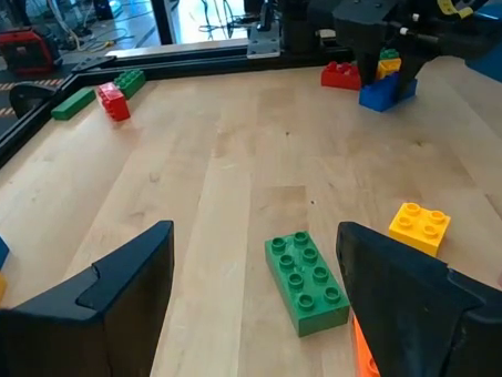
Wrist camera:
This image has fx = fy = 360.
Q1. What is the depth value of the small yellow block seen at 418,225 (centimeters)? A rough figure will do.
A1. about 25 cm

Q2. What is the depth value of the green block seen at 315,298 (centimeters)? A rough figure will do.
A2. about 21 cm

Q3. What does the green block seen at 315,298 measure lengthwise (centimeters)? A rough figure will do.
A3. about 6 cm

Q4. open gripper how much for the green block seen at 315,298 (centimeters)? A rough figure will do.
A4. about 3 cm

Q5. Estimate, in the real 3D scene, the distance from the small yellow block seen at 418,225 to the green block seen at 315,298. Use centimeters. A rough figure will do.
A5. about 9 cm

